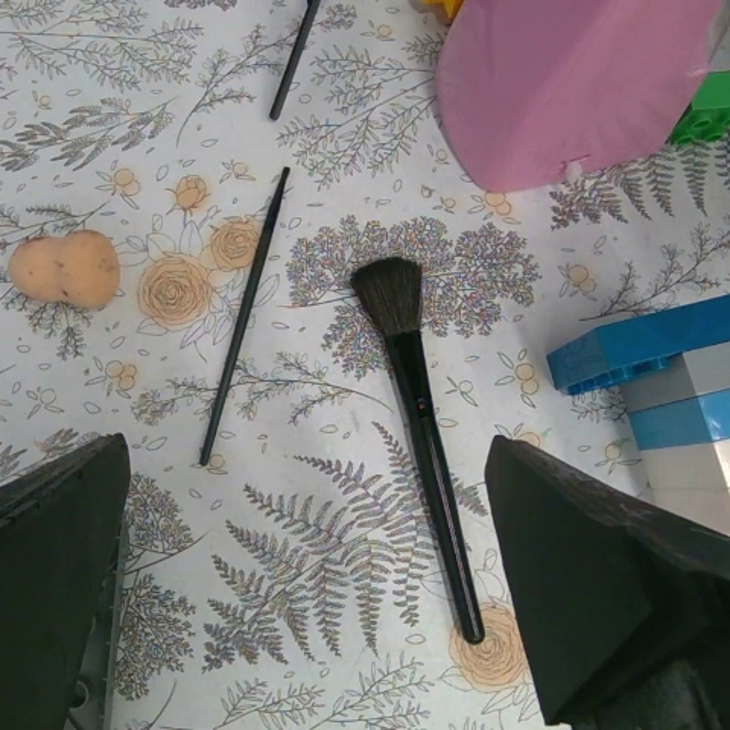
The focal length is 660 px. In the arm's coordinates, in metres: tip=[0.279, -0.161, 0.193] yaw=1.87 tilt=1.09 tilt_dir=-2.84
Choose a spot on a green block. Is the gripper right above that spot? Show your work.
Green block: at (723, 99)
Where the gripper would land: (310, 487)
Offset right in the picture ≈ 0.207 m
Offset up in the picture ≈ 0.190 m
Picture right, in the arm's axes = (cos(yaw), sin(yaw)) = (cos(1.87), sin(1.87)) = (-0.295, 0.956)
Picture up, in the arm's axes = (-sin(yaw), cos(yaw)) = (-0.956, -0.295)
Move = offset right × picture right + offset up × picture up = 0.207 × (-0.295, 0.956) + 0.190 × (-0.956, -0.295) = (-0.243, 0.142) m
Goal = tip + move = (0.279, -0.161) + (-0.243, 0.142) = (0.036, -0.019) m
Length of the move = √((-0.243)² + 0.142²) = 0.281 m
Lined up (within 0.02 m)? 0.281 ≥ 0.02, so no
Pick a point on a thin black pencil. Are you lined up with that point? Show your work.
Thin black pencil: at (274, 206)
Where the gripper would land: (310, 487)
Offset right in the picture ≈ -0.020 m
Offset up in the picture ≈ 0.149 m
Picture right, in the arm's axes = (cos(yaw), sin(yaw)) = (cos(1.87), sin(1.87)) = (-0.295, 0.956)
Picture up, in the arm's axes = (-sin(yaw), cos(yaw)) = (-0.956, -0.295)
Move = offset right × picture right + offset up × picture up = -0.020 × (-0.295, 0.956) + 0.149 × (-0.956, -0.295) = (-0.137, -0.063) m
Goal = tip + move = (0.279, -0.161) + (-0.137, -0.063) = (0.142, -0.224) m
Length of the move = √((-0.137)² + (-0.063)²) = 0.151 m
Lined up (within 0.02 m)? 0.151 ≥ 0.02, so no
